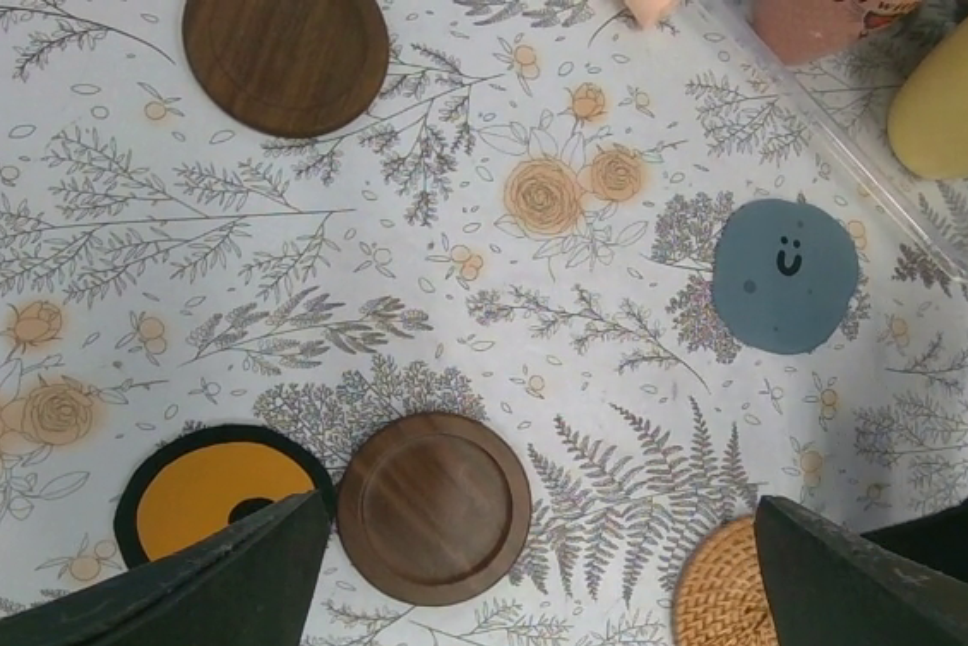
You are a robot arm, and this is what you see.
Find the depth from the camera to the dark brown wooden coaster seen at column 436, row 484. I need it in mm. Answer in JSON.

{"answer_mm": 343}

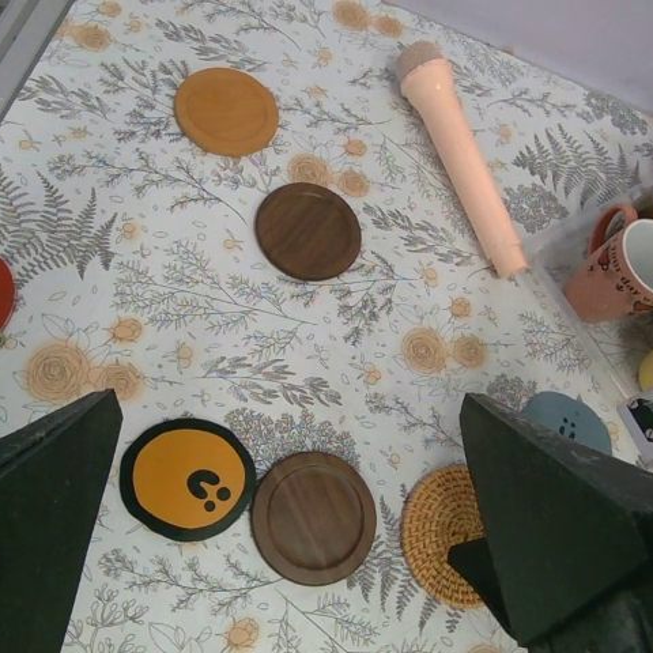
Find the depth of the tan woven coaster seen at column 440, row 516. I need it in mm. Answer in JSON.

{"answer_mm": 428}

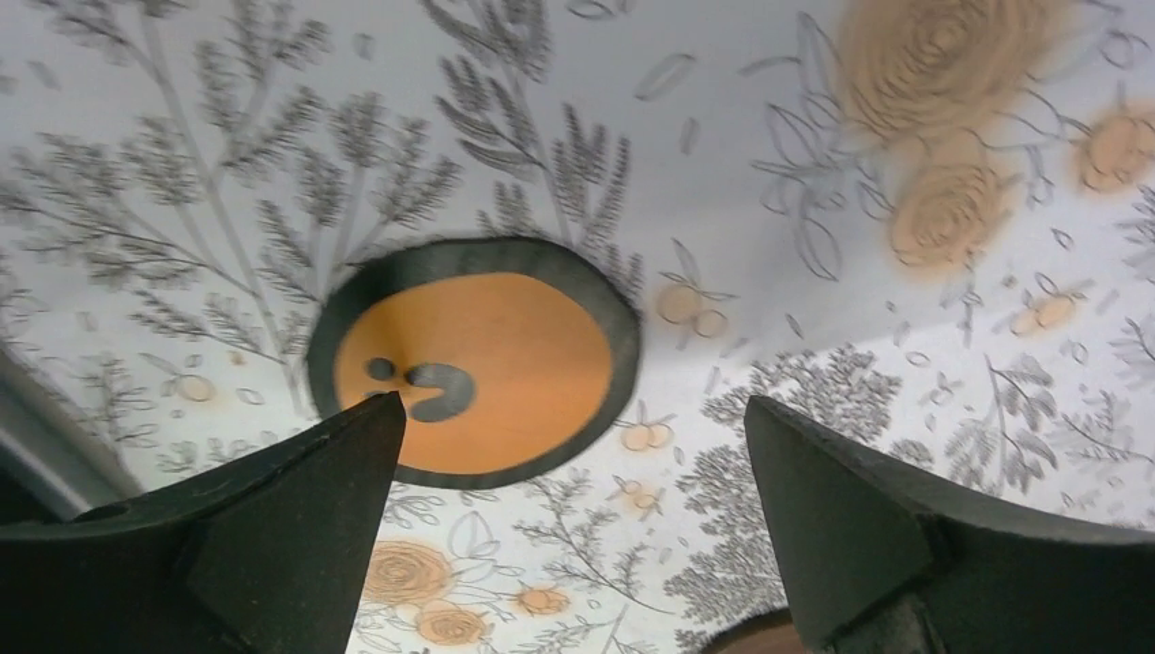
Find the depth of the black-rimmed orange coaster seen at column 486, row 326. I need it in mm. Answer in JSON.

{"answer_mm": 148}

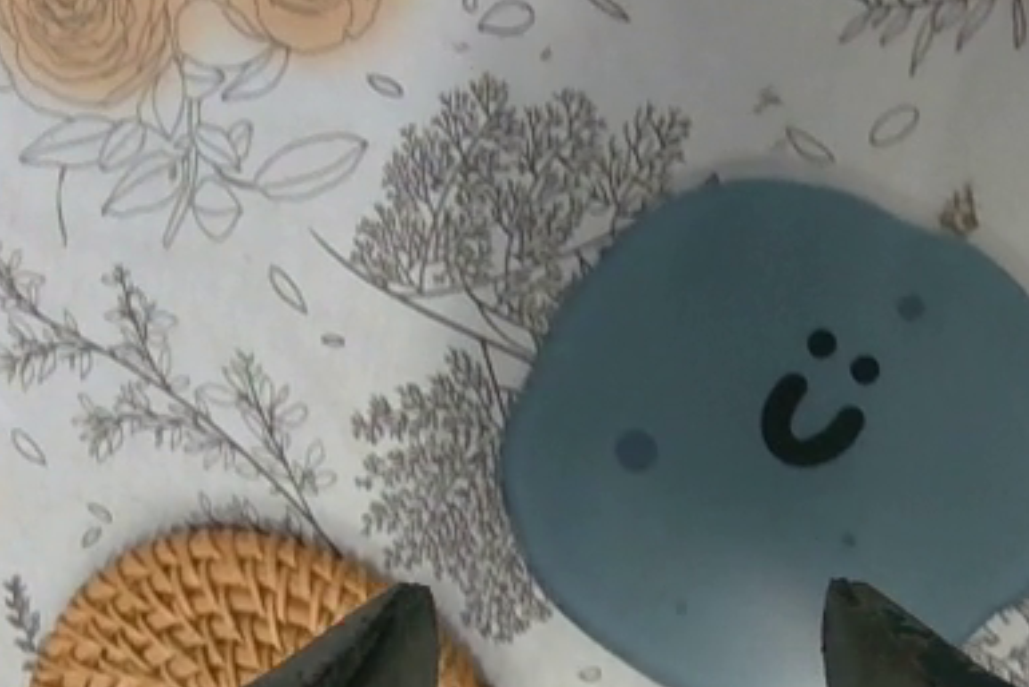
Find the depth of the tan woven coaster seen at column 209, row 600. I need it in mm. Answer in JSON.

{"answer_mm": 204}

